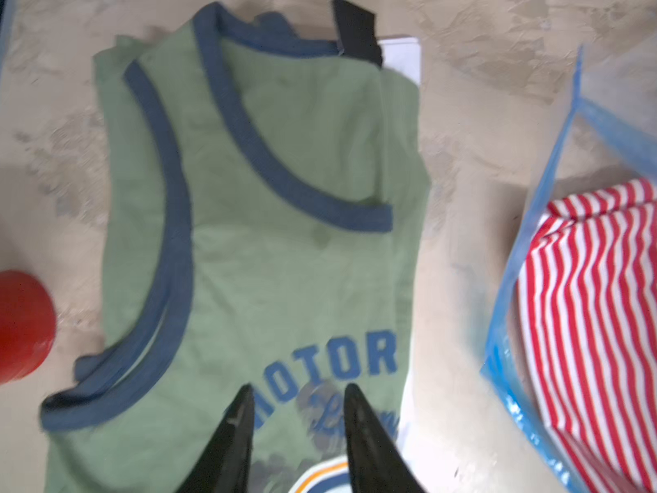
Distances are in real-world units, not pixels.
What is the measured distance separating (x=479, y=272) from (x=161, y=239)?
24.2 centimetres

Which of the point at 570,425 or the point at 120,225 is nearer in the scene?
the point at 120,225

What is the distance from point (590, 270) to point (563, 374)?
0.07 metres

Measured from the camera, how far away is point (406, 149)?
0.19 m

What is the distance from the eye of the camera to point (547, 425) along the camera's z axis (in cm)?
22.2

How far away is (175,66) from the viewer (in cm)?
18.0

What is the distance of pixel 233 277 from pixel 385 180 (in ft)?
0.40

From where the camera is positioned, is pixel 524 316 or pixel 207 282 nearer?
pixel 207 282

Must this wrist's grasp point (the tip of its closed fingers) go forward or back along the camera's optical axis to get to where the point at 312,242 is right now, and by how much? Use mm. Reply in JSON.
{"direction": "forward", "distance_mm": 92}

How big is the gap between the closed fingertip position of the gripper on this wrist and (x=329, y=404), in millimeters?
111

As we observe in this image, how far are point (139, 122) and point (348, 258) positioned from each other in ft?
0.59

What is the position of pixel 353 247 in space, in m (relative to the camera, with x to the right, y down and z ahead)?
(0.016, 0.001, 0.189)

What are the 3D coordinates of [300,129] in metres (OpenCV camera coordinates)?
(-0.019, -0.073, 0.181)

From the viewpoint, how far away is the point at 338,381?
19.3cm

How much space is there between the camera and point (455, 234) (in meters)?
0.23

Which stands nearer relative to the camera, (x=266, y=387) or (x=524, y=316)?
(x=266, y=387)

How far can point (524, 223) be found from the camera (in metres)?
0.23

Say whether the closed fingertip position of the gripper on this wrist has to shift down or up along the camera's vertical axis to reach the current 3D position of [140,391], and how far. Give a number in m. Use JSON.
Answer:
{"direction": "down", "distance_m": 0.045}

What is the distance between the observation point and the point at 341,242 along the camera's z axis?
7.42 inches

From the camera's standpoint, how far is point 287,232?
18.7cm

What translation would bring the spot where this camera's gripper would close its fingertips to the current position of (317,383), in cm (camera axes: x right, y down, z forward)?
(0.1, 4.1, 9.7)

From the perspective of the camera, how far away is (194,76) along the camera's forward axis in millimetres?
180

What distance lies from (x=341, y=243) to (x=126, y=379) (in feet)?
0.56

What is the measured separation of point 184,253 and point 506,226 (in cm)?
24.5

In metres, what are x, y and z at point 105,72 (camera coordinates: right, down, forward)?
(-0.173, -0.126, 0.192)
